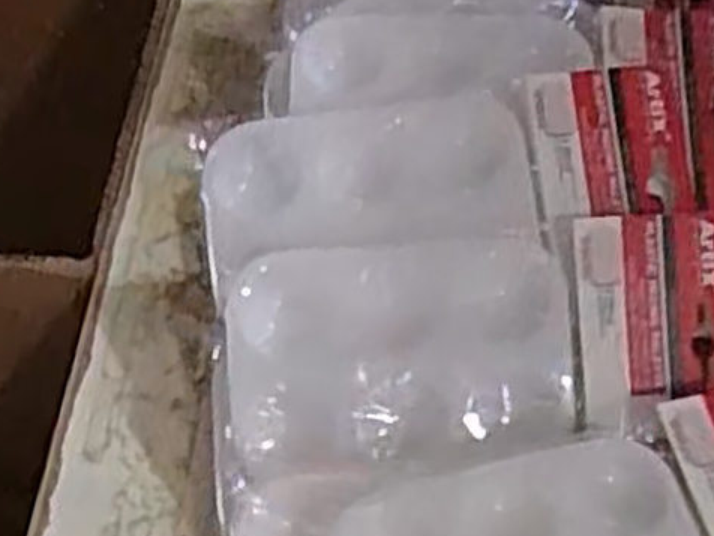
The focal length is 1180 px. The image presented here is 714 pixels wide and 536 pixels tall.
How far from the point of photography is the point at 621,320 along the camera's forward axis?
1.442 ft

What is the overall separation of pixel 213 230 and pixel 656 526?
0.193 meters

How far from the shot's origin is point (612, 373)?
1.445ft

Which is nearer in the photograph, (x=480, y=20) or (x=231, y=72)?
(x=480, y=20)

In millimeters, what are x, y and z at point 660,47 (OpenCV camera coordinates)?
(130, -94, 494)

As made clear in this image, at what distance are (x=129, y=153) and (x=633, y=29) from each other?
0.243 m

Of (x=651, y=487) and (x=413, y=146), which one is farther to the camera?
(x=413, y=146)

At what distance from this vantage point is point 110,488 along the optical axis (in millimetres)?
457

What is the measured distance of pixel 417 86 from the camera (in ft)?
1.550

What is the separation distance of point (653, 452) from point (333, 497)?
0.112 metres

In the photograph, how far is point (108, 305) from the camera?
0.516 m

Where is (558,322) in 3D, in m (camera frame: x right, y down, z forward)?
(0.074, 0.020, 0.427)

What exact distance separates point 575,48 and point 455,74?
0.050 metres

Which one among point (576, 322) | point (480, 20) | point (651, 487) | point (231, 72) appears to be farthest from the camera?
point (231, 72)

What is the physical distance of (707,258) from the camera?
0.439 meters

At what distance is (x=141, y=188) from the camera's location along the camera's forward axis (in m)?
0.562

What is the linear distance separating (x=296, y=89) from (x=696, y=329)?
198 millimetres

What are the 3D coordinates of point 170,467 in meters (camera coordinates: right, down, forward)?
(-0.072, 0.077, 0.462)

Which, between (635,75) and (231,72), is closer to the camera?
(635,75)

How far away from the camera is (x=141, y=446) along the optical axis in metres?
0.469

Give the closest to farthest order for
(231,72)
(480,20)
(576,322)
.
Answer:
(576,322) < (480,20) < (231,72)

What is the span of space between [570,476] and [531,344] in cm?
5.2

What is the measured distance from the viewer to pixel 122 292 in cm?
51.9
